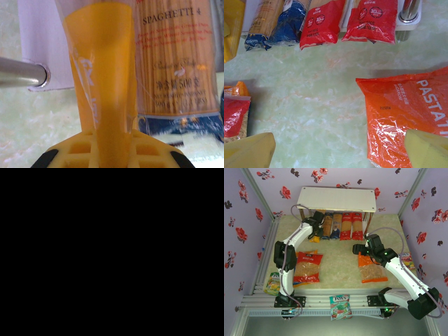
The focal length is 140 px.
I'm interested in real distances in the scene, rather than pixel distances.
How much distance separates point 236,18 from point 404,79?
1.244 feet

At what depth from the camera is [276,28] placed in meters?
0.275

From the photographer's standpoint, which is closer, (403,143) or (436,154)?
(436,154)

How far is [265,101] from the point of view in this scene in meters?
0.362

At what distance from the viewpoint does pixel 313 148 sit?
11.47 inches

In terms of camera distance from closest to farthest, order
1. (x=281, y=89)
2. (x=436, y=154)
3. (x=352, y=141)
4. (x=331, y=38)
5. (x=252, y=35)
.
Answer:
(x=436, y=154)
(x=331, y=38)
(x=352, y=141)
(x=252, y=35)
(x=281, y=89)

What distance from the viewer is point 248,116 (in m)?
0.366

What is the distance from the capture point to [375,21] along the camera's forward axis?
0.210 metres

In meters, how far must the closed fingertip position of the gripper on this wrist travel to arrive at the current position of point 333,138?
0.206

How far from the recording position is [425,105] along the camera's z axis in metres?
0.206

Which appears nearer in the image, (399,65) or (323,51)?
(399,65)

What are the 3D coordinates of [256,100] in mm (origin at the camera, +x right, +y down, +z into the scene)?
(-224, 44, 373)

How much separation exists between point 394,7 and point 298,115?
11.36 inches

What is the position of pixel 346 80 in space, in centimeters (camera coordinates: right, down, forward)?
(2.2, -0.7, 30.9)

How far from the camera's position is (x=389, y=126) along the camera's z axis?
20.5 cm

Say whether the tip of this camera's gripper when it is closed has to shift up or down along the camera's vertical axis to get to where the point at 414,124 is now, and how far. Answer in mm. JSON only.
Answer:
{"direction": "down", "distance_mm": 21}

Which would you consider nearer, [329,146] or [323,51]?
[329,146]

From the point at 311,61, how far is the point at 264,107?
0.174m

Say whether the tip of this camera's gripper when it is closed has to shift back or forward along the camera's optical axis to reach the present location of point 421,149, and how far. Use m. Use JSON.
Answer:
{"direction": "back", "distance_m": 0.017}

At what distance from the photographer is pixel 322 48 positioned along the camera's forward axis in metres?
0.352

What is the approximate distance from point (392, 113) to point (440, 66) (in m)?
0.148

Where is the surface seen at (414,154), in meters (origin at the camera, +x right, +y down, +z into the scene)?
(0.047, 0.043, 0.083)

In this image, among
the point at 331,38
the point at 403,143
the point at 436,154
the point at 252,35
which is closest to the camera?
the point at 436,154

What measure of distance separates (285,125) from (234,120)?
0.356 ft

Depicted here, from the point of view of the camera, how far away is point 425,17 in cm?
29.3

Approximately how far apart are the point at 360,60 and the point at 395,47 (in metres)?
0.079

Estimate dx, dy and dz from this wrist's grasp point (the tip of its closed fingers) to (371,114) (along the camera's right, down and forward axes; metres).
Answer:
(0.053, 0.013, 0.127)
